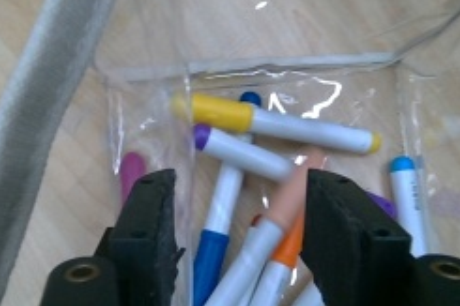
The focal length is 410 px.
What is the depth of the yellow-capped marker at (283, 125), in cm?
25.7
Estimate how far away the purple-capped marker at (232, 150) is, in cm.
24.3
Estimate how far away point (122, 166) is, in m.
0.238
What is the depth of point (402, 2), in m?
0.289
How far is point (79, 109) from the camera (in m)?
0.254
